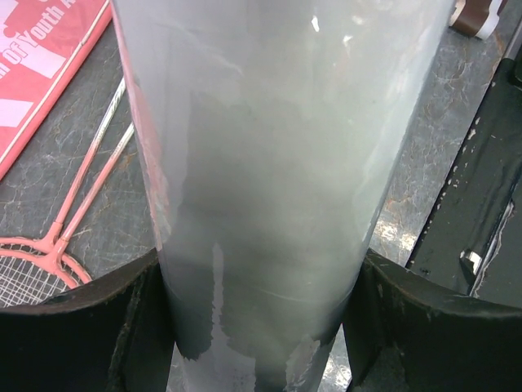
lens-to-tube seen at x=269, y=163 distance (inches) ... 2.5
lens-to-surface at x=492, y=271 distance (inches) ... 12.0
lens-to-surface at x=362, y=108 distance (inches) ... 2.4
